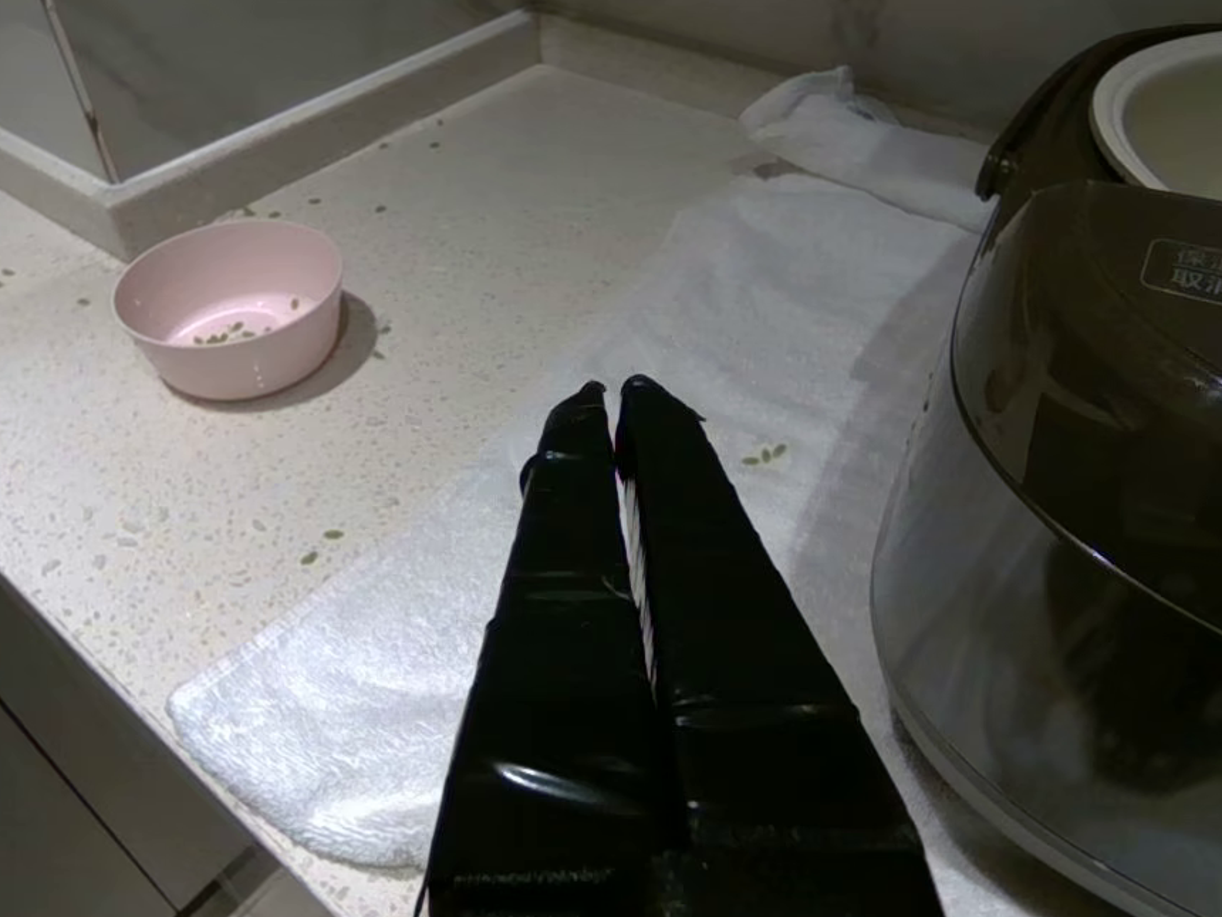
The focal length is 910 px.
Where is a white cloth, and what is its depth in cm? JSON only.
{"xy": [783, 316], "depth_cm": 50.7}
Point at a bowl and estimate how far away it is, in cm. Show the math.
Location: (228, 290)
Endpoints: (114, 309), (338, 309)
Apparent size = 338 - 114 = 224 px
Real size: about 12.0 cm
Distance from the camera = focal length * real size / apparent size = 910 * 12.0 / 224 = 48.8 cm
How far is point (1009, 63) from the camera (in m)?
0.583
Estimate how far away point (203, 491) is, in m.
0.432
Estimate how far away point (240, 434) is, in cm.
46.1
